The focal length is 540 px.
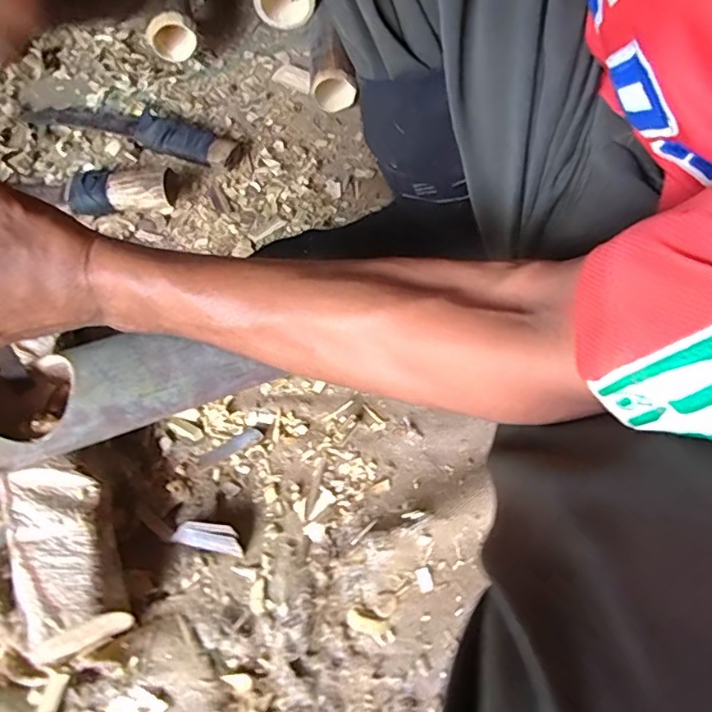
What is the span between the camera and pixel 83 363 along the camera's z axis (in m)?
0.410

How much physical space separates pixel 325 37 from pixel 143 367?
1.699 feet

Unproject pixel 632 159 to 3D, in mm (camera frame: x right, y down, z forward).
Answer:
(143, -102, 282)

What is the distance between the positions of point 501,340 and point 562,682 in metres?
0.131

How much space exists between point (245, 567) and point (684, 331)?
1.275 ft

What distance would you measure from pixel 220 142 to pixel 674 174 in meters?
0.532

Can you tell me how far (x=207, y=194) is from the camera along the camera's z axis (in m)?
0.646

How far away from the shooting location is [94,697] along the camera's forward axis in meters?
0.395

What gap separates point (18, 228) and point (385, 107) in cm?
21.4

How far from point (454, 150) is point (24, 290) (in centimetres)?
26.4

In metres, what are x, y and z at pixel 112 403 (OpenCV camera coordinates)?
(-0.183, 0.036, 0.410)

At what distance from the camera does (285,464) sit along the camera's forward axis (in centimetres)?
49.5

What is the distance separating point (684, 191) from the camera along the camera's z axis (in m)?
0.248

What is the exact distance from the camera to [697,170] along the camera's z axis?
242 mm

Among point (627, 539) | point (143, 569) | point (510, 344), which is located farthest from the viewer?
point (143, 569)

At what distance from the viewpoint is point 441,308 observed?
0.242m

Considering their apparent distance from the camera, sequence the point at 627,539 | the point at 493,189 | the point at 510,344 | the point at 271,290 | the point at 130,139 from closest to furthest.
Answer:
1. the point at 627,539
2. the point at 510,344
3. the point at 271,290
4. the point at 493,189
5. the point at 130,139

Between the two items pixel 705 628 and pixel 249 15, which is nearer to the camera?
pixel 705 628

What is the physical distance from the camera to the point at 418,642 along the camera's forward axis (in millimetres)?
425

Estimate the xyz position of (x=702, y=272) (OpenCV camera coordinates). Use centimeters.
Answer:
(10.2, -2.4, 15.8)

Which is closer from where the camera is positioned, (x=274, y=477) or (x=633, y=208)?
(x=633, y=208)

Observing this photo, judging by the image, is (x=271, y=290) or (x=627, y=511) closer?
(x=627, y=511)

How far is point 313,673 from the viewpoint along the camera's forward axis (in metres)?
0.410
